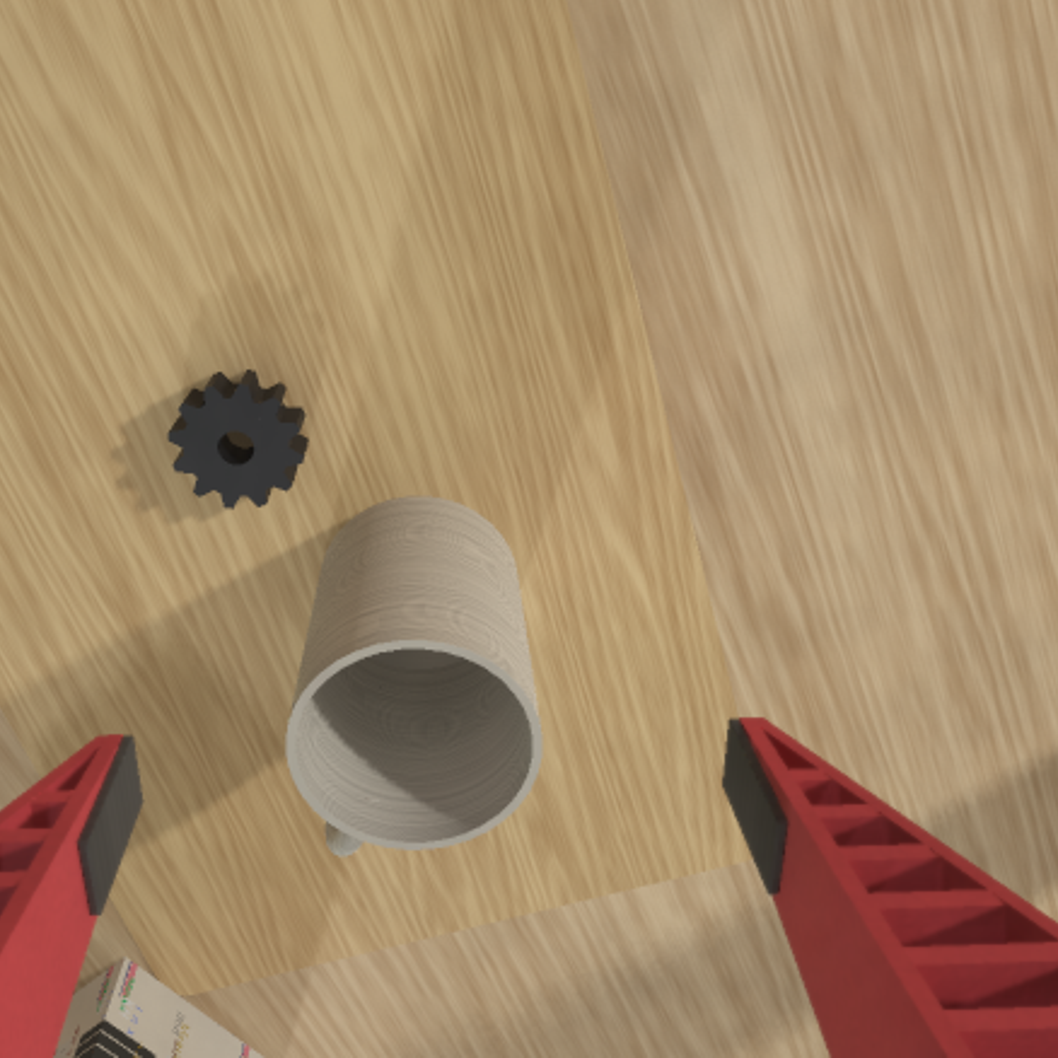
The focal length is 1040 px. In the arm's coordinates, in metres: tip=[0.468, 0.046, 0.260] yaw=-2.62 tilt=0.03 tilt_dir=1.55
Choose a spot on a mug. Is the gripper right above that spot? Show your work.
Mug: at (414, 711)
Where the gripper would land: (434, 284)
Offset right in the picture ≈ -0.011 m
Offset up in the picture ≈ -0.159 m
Picture right, in the arm's axes = (cos(yaw), sin(yaw)) = (cos(-2.62), sin(-2.62)) = (-0.867, -0.498)
Picture up, in the arm's axes = (-sin(yaw), cos(yaw)) = (0.498, -0.867)
Move = offset right × picture right + offset up × picture up = -0.011 × (-0.867, -0.498) + (-0.159) × (0.498, -0.867) = (-0.070, 0.143) m
Goal = tip + move = (0.468, 0.046) + (-0.070, 0.143) = (0.398, 0.189) m
Length of the move = √((-0.070)² + 0.143²) = 0.159 m
Lined up (within 0.02 m)? 0.159 ≥ 0.02, so no
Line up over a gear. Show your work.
Gear: at (228, 457)
Where the gripper would land: (434, 284)
Offset right in the picture ≈ -0.077 m
Offset up in the picture ≈ -0.060 m
Picture right, in the arm's axes = (cos(yaw), sin(yaw)) = (cos(-2.62), sin(-2.62)) = (-0.867, -0.498)
Picture up, in the arm's axes = (-sin(yaw), cos(yaw)) = (0.498, -0.867)
Move = offset right × picture right + offset up × picture up = -0.077 × (-0.867, -0.498) + (-0.060) × (0.498, -0.867) = (0.037, 0.090) m
Goal = tip + move = (0.468, 0.046) + (0.037, 0.090) = (0.505, 0.136) m
Length of the move = √(0.037² + 0.090²) = 0.097 m
Lined up before moving (within 0.02 m)? 0.097 ≥ 0.02, so no
